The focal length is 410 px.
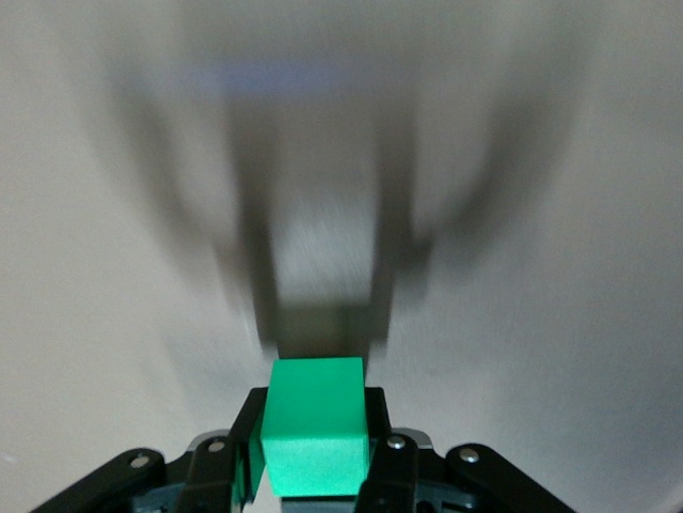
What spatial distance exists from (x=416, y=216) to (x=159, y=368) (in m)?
0.128

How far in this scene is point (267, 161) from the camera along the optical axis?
127mm

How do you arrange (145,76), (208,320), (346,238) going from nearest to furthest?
(145,76) < (346,238) < (208,320)

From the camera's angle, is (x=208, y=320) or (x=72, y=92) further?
(x=208, y=320)

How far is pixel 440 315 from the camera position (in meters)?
0.162

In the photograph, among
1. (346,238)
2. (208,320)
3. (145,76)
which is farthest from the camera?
(208,320)

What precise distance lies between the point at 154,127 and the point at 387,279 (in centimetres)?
9.1

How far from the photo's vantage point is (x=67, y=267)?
0.149m

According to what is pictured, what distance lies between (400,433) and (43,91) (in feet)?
0.478

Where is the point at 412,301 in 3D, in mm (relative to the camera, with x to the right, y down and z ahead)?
(26, 17, 158)

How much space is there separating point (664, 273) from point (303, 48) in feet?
0.487

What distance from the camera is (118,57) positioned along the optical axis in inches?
4.38

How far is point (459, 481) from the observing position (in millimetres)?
103

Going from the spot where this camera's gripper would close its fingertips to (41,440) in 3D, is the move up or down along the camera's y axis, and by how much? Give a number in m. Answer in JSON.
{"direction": "down", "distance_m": 0.033}

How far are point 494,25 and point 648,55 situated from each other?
0.044m

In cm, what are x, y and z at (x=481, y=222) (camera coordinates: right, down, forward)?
(4.6, -1.2, 13.9)

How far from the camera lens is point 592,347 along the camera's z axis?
0.563 feet

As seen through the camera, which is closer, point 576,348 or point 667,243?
point 667,243

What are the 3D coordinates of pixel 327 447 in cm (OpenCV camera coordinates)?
(-0.6, 6.1, 13.3)

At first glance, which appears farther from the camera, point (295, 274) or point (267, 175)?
point (295, 274)

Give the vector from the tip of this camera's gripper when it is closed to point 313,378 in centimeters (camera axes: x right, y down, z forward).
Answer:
(-0.1, -1.5, -1.0)

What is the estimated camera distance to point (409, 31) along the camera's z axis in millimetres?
108

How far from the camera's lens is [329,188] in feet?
0.435

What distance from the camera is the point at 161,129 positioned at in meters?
0.122

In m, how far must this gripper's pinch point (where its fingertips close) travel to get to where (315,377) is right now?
0.018

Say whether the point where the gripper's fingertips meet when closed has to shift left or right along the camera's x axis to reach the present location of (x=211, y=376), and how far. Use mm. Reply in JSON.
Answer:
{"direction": "left", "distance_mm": 47}

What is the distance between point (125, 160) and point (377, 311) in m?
0.101
